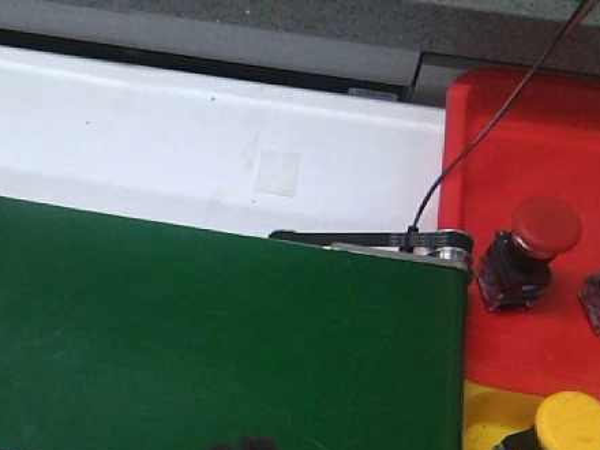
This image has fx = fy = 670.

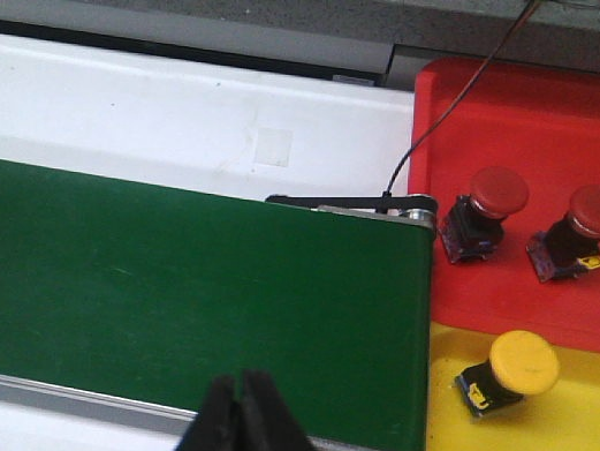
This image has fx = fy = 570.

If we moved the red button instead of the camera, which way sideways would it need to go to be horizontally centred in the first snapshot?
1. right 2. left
2.
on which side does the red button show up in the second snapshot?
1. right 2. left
1.
